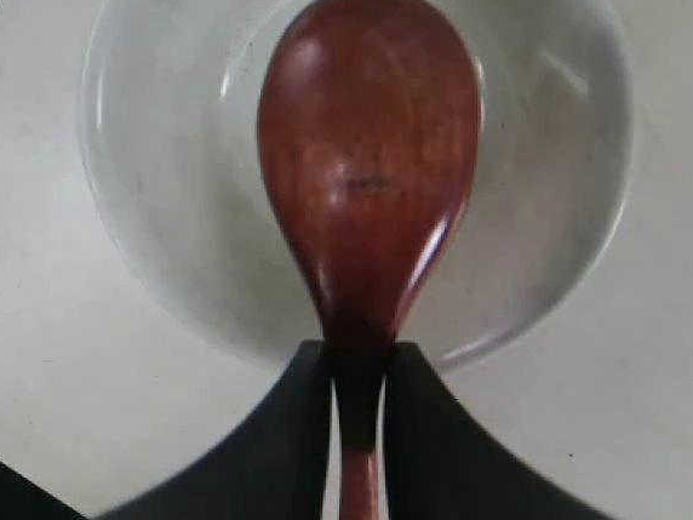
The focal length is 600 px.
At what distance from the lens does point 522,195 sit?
0.558 ft

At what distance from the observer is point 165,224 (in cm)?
16.6

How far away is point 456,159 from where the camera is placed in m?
0.111

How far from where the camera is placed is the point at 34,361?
248mm

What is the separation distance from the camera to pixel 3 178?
214 millimetres

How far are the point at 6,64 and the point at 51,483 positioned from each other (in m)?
0.186

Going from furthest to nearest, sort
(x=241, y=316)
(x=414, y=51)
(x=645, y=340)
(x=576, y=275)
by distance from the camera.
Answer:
1. (x=645, y=340)
2. (x=241, y=316)
3. (x=576, y=275)
4. (x=414, y=51)

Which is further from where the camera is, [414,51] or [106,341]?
[106,341]

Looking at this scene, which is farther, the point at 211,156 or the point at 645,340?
the point at 645,340

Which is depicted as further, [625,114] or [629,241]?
[629,241]

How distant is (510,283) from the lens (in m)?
0.164

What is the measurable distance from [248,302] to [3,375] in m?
0.143

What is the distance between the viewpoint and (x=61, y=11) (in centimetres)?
18.6

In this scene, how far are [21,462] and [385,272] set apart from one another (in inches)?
9.44

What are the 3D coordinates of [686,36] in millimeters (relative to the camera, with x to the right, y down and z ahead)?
(96, -63, 169)

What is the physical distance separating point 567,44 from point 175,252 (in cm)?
11.2

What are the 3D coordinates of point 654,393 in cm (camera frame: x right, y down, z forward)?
(11.1, 4.8, 22.0)

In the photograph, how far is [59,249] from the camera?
0.734ft

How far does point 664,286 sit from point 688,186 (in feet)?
0.116

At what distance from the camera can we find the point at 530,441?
23.6 centimetres

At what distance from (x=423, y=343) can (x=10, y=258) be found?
0.531 feet

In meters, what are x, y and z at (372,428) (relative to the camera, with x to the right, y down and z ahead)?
(0.005, 0.033, 0.120)

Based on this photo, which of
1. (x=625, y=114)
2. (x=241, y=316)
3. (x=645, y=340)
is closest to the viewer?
(x=625, y=114)
